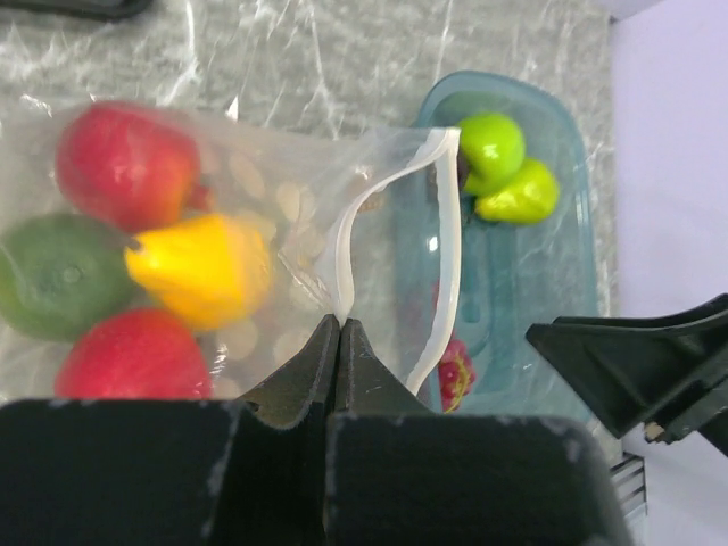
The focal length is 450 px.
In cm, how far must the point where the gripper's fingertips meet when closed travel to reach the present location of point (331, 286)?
1.5

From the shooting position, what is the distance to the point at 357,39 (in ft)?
1.364

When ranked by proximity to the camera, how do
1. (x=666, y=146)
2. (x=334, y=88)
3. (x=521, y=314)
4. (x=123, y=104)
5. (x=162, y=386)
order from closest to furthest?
(x=162, y=386) → (x=123, y=104) → (x=334, y=88) → (x=521, y=314) → (x=666, y=146)

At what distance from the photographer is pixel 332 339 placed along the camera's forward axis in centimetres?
12.0

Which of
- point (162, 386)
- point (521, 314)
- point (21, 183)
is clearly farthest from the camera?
point (521, 314)

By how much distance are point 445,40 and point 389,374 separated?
0.483 metres

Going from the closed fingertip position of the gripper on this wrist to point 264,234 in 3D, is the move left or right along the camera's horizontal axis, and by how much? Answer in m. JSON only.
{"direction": "left", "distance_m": 0.057}

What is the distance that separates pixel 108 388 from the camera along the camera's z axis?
0.213 meters

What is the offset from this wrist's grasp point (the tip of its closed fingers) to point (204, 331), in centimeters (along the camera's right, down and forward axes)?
(-9.2, 1.7, 12.5)

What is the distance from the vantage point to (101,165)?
0.238 m

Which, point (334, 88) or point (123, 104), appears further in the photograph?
point (334, 88)

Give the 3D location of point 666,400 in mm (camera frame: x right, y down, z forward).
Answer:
(162, 67, 234)

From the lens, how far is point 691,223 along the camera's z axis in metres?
0.642

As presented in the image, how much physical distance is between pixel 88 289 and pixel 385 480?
0.257m

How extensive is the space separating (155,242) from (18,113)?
130 mm

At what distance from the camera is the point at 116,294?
24.5cm

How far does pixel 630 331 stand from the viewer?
0.251 m

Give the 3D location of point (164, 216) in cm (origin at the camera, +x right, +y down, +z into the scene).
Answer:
(-11.6, -3.5, 25.9)

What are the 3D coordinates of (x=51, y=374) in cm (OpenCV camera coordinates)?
(-18.0, 5.7, 25.6)

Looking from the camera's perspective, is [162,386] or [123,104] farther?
[123,104]

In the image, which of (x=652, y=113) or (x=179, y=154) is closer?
(x=179, y=154)

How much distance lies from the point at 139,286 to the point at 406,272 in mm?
248

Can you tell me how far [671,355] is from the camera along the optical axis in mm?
238

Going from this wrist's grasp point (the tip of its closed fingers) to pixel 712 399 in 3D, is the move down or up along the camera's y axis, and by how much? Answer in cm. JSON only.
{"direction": "down", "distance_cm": 5.0}

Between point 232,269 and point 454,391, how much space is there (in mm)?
241

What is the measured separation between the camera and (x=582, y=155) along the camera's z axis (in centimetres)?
48.4

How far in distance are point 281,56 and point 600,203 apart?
0.517 m
